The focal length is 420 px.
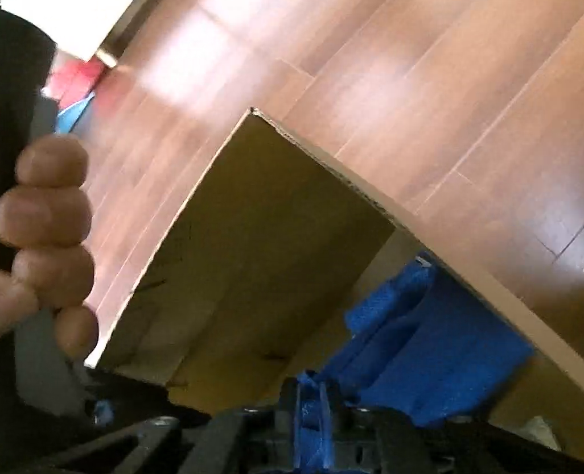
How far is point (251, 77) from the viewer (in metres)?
0.79

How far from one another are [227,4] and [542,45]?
2.942 ft

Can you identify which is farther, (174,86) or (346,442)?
(174,86)

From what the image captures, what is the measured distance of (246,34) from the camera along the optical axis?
0.89 meters

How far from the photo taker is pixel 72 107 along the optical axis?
1.68 meters

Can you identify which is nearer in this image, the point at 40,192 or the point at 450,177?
the point at 40,192

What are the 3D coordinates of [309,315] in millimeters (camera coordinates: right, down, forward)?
(10, 44, 239)

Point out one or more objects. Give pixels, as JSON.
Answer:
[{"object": "blue bag", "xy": [426, 352]}]

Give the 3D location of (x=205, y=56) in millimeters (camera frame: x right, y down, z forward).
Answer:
(-219, -460, 990)

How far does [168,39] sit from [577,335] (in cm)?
137.8

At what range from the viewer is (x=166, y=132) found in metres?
0.97

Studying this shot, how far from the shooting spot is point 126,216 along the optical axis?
0.96 meters

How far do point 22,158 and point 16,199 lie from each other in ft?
0.04

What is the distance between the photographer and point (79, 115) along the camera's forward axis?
1.70 meters

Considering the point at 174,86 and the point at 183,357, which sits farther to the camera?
the point at 174,86

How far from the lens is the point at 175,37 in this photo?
47.88 inches

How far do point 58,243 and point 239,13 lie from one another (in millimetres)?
1028

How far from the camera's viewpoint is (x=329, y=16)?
0.70 m
